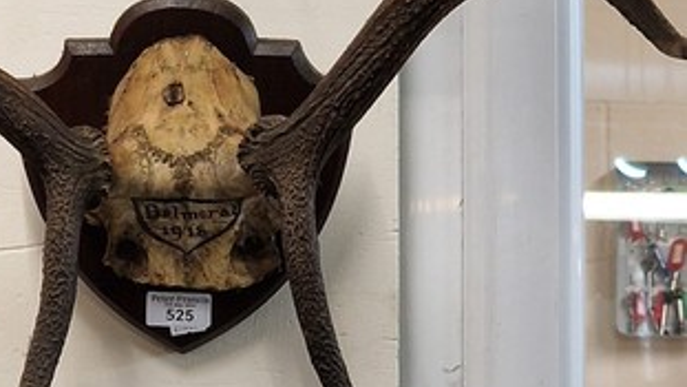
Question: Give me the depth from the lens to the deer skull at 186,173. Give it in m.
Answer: 1.72

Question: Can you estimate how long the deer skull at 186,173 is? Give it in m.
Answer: 0.18

